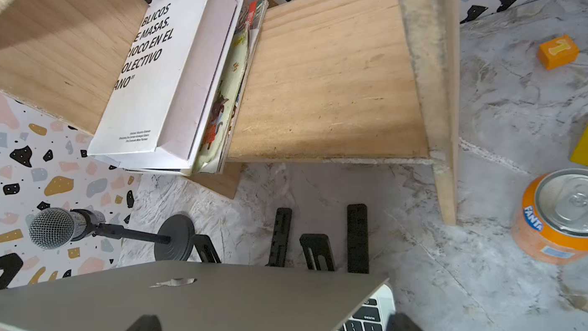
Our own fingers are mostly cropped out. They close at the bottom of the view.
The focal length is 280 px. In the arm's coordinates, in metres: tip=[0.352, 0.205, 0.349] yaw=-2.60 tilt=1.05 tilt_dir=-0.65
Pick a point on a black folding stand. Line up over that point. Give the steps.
Black folding stand: pixel (313, 242)
Where the gripper would land: (320, 328)
Error right in the image ~ -0.059 m
Error up in the image ~ 0.068 m
Image right, in the arm's axes = (cos(yaw), sin(yaw)) = (cos(-2.60), sin(-2.60)) = (-0.857, -0.516)
Image up, in the arm's axes = (-sin(yaw), cos(yaw)) = (0.516, -0.857)
Move = error right * image right + error up * image up = -0.059 * (-0.857, -0.516) + 0.068 * (0.516, -0.857) = (0.086, -0.028) m
Goal = tip + move = (0.352, 0.205) + (0.086, -0.028) = (0.438, 0.177) m
Length of the move = sqrt(0.086**2 + (-0.028)**2) = 0.090 m
Lined up already (within 0.02 m)? 0.090 >= 0.02, so no
